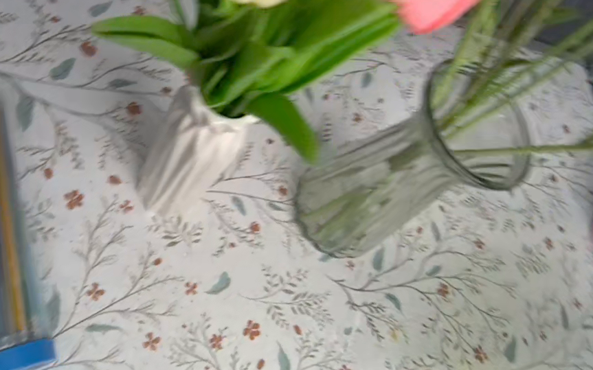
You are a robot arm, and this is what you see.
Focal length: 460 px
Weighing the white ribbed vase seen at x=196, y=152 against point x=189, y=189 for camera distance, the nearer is the white ribbed vase seen at x=196, y=152.
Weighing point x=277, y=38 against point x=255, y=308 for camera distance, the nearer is point x=277, y=38.
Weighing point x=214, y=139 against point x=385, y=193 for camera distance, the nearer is point x=214, y=139.
